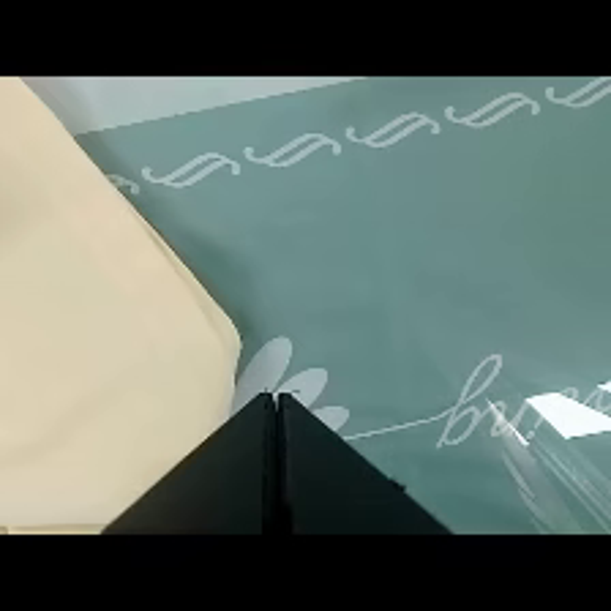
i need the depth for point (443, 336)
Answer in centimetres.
25.7 cm
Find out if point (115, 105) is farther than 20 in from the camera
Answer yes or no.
No
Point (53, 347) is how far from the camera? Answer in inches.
9.5 in
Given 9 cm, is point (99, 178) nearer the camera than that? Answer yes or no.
No
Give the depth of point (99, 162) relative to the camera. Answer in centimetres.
22.5 cm
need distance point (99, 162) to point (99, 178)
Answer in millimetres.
6 mm
